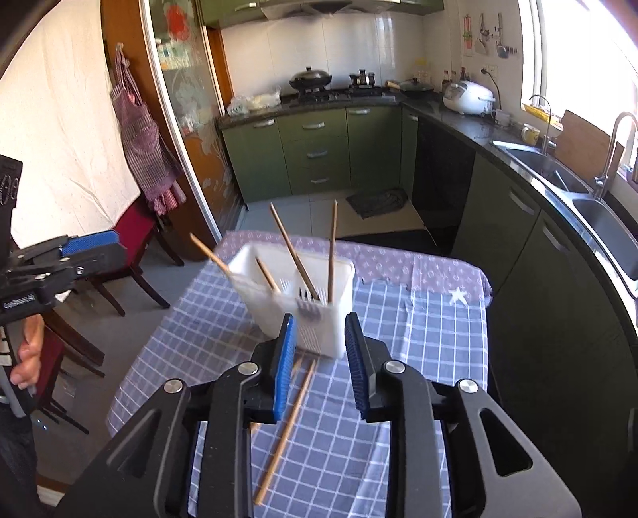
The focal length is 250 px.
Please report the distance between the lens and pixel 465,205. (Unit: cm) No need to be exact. 94 centimetres
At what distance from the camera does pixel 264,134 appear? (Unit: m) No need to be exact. 1.51 metres
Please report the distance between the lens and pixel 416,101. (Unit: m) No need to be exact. 1.30 metres
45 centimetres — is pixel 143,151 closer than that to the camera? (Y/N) N
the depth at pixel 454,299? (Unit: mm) 385 millimetres
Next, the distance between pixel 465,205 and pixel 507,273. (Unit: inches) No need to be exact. 15 inches
